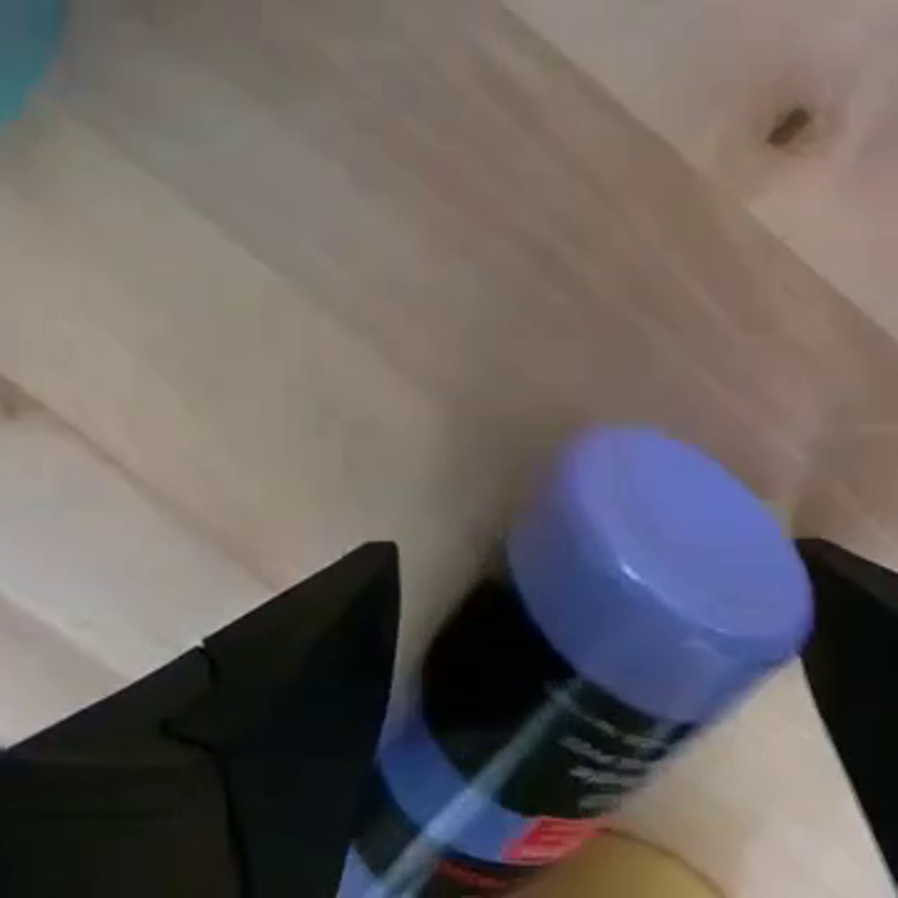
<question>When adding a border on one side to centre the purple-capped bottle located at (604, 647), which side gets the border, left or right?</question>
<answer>Right.</answer>
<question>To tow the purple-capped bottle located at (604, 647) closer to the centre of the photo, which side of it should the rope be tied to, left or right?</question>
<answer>Left.</answer>
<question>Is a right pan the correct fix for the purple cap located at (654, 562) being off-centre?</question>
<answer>Yes.</answer>
